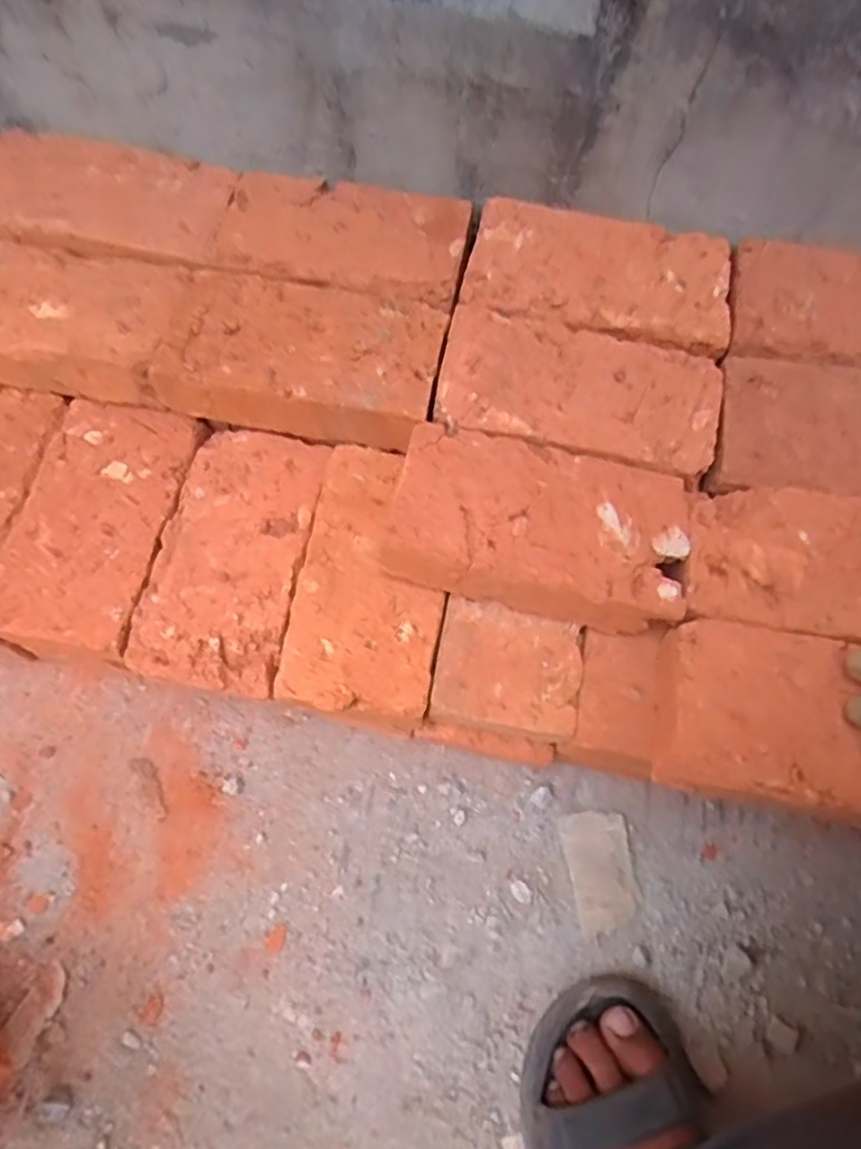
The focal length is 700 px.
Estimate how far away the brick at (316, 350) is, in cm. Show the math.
Opposite edges: (164, 335), (433, 382)
Actual span ≈ 20.6 cm
Apparent span = √((433 - 164)² + (382 - 335)²) = 273 px
Depth = focal length × actual span / apparent span = 700 × 20.6 / 273 = 52.8 cm
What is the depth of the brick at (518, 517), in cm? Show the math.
Opposite edges: (395, 487), (684, 559)
Actual span ≈ 20.6 cm
Apparent span = √((684 - 395)² + (559 - 487)²) = 298 px
Depth = focal length × actual span / apparent span = 700 × 20.6 / 298 = 48.4 cm
